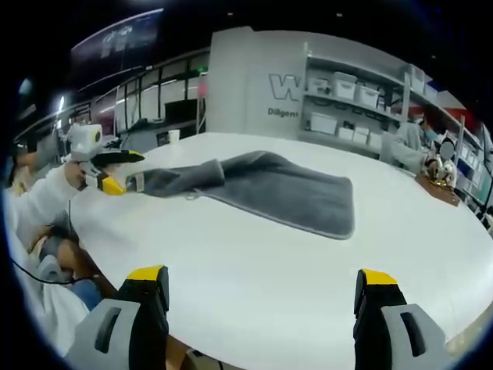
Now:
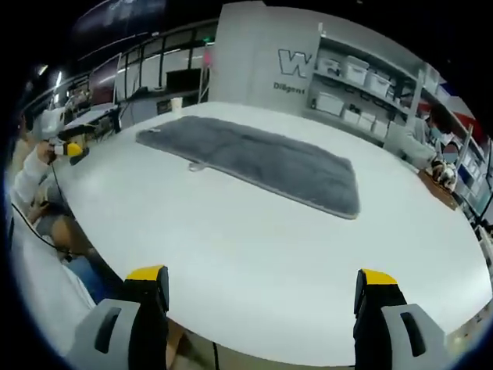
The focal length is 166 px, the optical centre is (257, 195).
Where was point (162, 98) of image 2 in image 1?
[161, 129]
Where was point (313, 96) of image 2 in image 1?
[307, 118]
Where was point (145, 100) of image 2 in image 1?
[145, 132]
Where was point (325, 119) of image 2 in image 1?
[320, 139]
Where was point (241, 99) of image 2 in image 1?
[237, 128]
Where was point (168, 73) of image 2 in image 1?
[166, 105]
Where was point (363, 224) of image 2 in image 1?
[359, 241]
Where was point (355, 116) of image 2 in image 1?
[349, 132]
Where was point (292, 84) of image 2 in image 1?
[286, 108]
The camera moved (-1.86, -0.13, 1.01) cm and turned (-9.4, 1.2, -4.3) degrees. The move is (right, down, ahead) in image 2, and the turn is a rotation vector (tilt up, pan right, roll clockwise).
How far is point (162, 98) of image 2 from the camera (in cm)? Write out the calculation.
Same point in image 1: (161, 129)
Lens distortion: too large to triangulate
Depth ~ 169.5 cm
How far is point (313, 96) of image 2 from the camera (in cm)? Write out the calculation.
Same point in image 1: (307, 118)
Lens distortion: too large to triangulate
Depth ~ 206.5 cm
